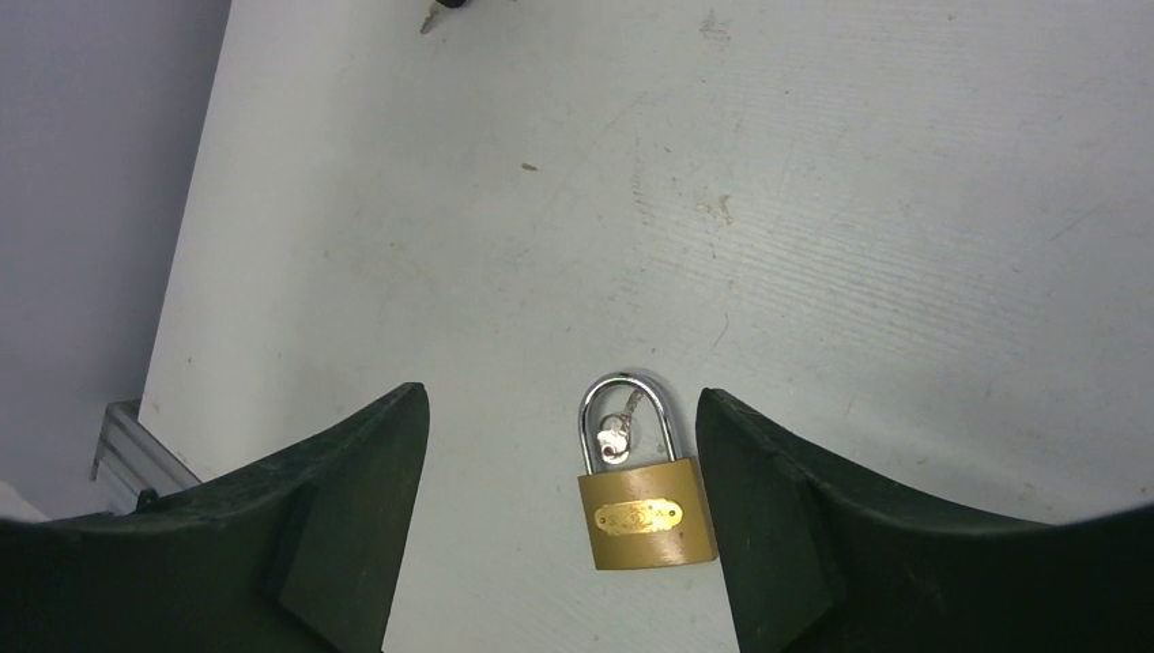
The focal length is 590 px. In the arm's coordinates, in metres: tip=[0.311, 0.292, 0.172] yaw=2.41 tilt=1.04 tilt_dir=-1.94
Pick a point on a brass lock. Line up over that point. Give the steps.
Brass lock: at (647, 513)
Spot straight below the gripper: (741, 381)
Offset right in the image ~ -0.043 m
Offset up in the image ~ -0.066 m
Image right, in the arm's axes = (cos(yaw), sin(yaw)) = (cos(2.41), sin(2.41)) = (-0.744, 0.668)
Image up, in the arm's axes = (-sin(yaw), cos(yaw)) = (-0.668, -0.744)
Move = offset right * image right + offset up * image up = -0.043 * (-0.744, 0.668) + (-0.066) * (-0.668, -0.744) = (0.076, 0.020) m
New position = tip + move = (0.311, 0.292) + (0.076, 0.020) = (0.387, 0.312) m
Distance to move = sqrt(0.076**2 + 0.020**2) = 0.079 m
Lined up to begin with (within 0.02 m)? 0.079 >= 0.02, so no
